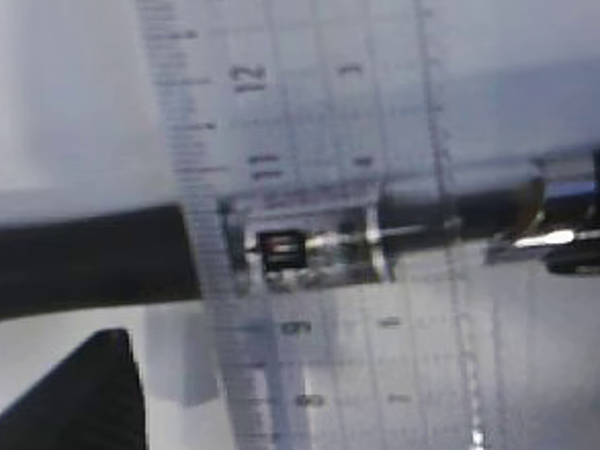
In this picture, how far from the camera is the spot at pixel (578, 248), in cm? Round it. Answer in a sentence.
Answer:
The spot at pixel (578, 248) appears at a camera distance of 11 cm.
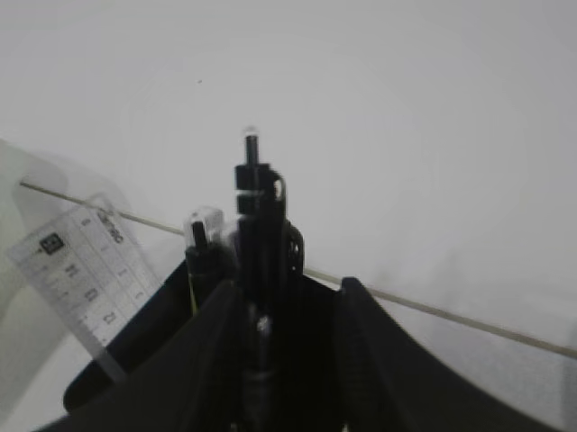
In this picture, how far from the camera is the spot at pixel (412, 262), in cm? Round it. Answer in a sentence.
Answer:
The spot at pixel (412, 262) appears at a camera distance of 28 cm.
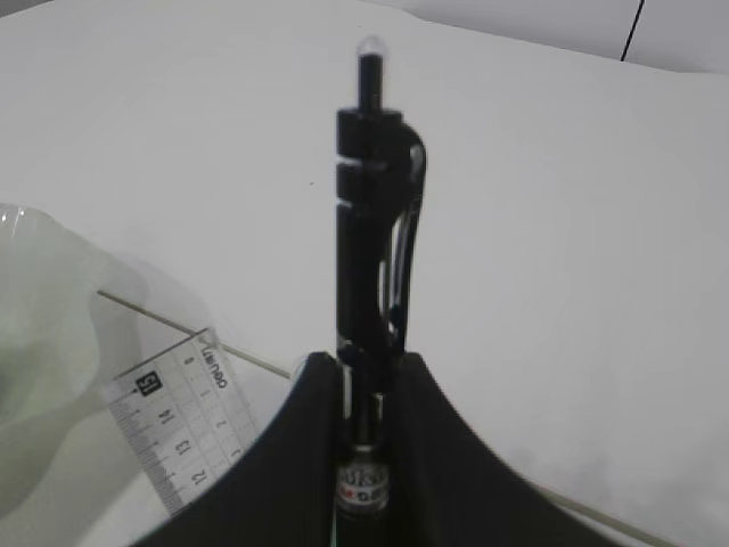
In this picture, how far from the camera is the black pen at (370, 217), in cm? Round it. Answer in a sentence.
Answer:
The black pen at (370, 217) appears at a camera distance of 10 cm.
